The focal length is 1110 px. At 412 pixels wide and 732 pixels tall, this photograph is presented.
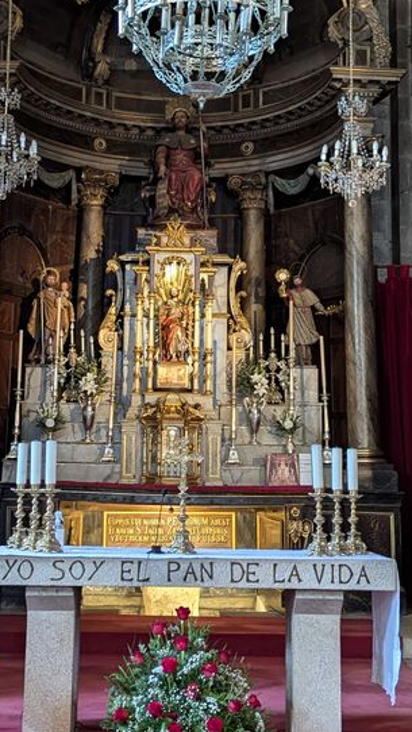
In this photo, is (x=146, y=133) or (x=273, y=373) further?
(x=146, y=133)

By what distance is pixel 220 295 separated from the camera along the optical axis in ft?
39.9

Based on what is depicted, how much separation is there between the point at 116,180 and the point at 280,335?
3.00 metres

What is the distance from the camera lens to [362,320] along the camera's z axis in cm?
1166

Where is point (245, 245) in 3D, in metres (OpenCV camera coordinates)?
(0.51, -1.57, 14.21)

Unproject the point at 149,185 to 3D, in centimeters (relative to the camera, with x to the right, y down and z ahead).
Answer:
(-70, -224, 1357)

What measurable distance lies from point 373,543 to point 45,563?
5636mm

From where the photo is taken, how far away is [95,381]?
1174cm

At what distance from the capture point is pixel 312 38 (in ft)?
45.8

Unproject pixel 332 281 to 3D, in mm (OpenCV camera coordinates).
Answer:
(1606, -1075, 13967)

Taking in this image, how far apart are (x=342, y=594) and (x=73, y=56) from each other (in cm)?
996

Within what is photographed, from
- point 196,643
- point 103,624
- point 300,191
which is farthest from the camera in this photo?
point 300,191

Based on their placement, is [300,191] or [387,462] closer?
[387,462]

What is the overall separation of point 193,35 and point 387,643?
433 centimetres

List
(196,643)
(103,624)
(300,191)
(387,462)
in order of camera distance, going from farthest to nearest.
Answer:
1. (300,191)
2. (387,462)
3. (103,624)
4. (196,643)

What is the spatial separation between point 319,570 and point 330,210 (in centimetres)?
856

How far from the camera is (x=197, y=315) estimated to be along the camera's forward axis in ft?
39.1

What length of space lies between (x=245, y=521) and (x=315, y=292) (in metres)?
4.53

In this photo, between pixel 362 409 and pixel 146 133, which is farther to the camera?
pixel 146 133

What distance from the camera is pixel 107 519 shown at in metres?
10.5

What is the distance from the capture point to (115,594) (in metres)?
10.1

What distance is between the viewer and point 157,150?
13.3m

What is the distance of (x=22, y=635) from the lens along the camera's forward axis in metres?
9.04
